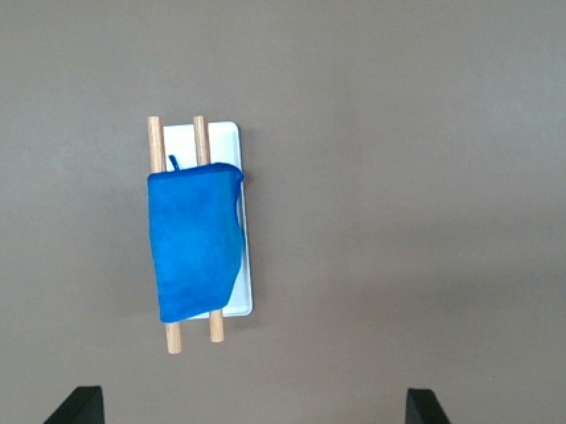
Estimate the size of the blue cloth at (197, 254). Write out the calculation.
Real size: about 14.9 cm
Edge pixels: (194, 168), (200, 312)
Size in pixels = sqrt((200 - 194)^2 + (312 - 168)^2) = 144 px
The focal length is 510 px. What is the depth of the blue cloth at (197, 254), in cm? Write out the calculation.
Depth = focal length * real size / size in pixels = 510 * 14.9 / 144 = 52.8 cm
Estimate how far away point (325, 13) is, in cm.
62.3
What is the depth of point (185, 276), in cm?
52.4
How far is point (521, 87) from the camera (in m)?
0.630
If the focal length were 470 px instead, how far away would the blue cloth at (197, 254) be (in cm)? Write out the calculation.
Depth = focal length * real size / size in pixels = 470 * 14.9 / 144 = 48.6 cm
